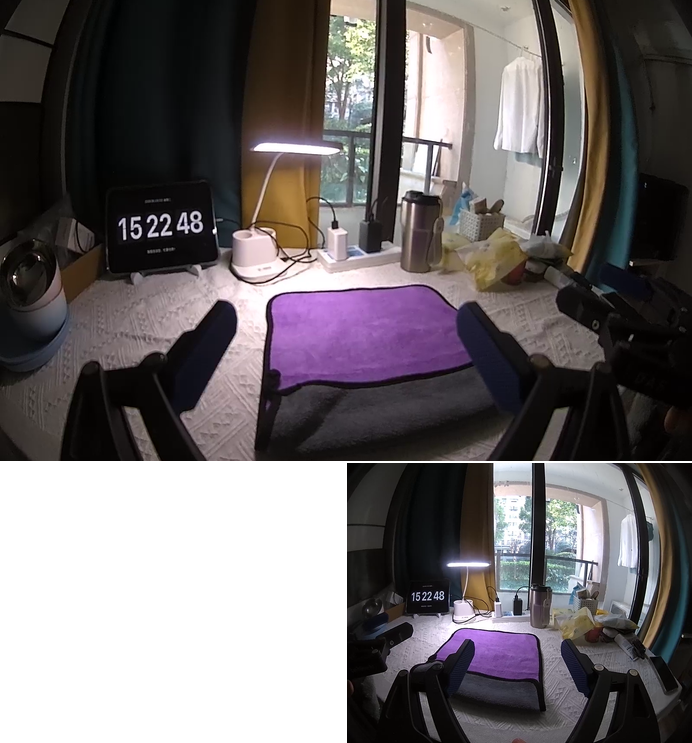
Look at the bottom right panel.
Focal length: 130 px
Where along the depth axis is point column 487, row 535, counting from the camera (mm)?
505 mm.
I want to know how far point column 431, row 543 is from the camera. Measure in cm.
54.1 cm.
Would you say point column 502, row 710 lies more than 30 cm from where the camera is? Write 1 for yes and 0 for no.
0
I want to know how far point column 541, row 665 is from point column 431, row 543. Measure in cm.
73.8 cm.
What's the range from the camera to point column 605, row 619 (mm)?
406 mm.
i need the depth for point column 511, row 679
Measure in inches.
10.1 in.
